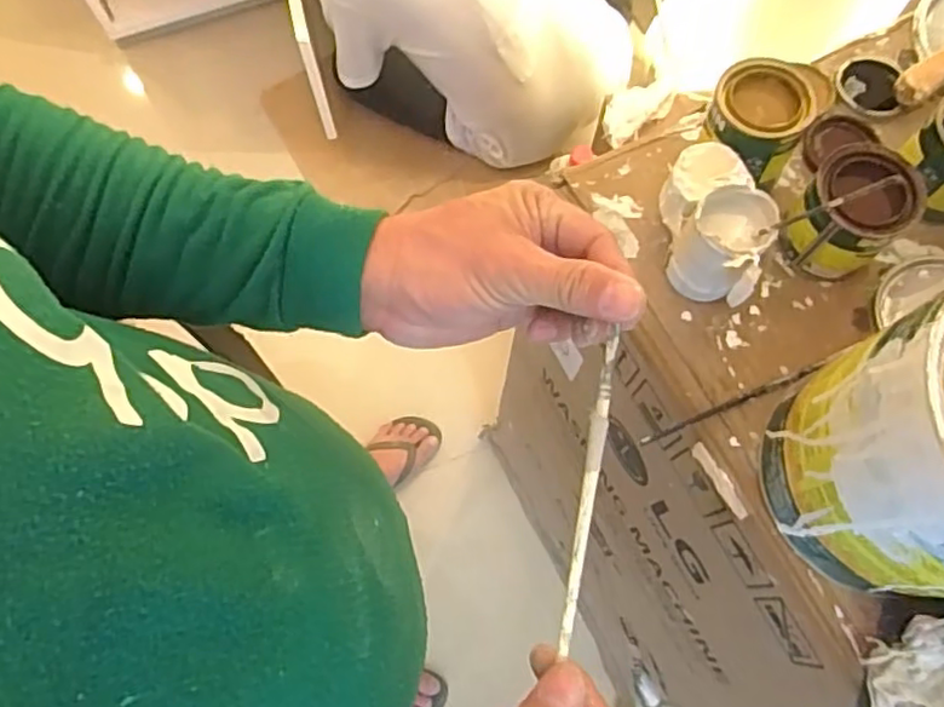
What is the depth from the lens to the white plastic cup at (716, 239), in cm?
52.2
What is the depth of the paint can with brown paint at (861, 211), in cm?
52.7
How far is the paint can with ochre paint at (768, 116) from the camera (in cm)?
55.4
